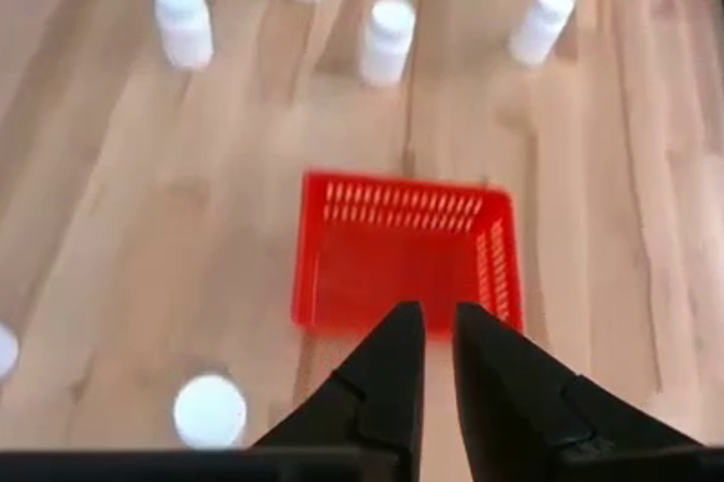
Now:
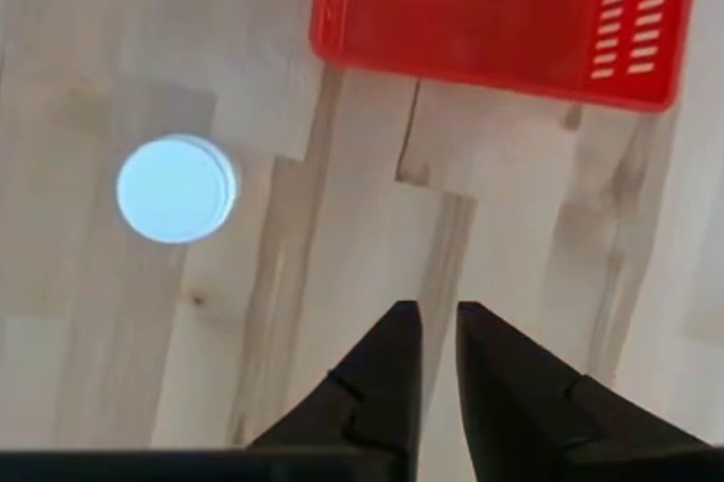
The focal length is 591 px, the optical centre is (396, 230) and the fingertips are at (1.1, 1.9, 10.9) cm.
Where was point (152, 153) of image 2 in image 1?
[197, 386]
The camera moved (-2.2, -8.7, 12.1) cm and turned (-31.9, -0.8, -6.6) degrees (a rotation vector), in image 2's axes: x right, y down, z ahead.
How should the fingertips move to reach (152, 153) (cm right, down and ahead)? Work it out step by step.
Same point in image 1: (197, 386)
Lens distortion: small
Without the rotation = (197, 386) rotated by (31.9, 0.8, 6.6) degrees = (205, 24)
Parallax in y = 24 - 153 = -129 px
Pixels from centre = 24 - 230 = -206 px
Depth = (focal length * move down - pixels from centre * move ahead) / parallax = (591 * (-8.7) - (-206) * 12.1) / (-129) = (-5141.7 - (-2492.6)) / (-129) = -2649.1 / (-129) = 20.5 cm
Right of the camera = (x - centre x) * depth / focal length = (152 - 396) * 20.5 / 591 = -8.5 cm
Down from the camera = (y - centre y) * depth / focal length = (153 - 230) * 20.5 / 591 = -2.7 cm
From the fingertips = (right, down, depth) - fingertips = (-8.5, -2.7, 20.5) - (1.1, 1.9, 10.9) = (-9.6, -4.6, 9.6) cm
Would the fingertips close on that exact spot? no
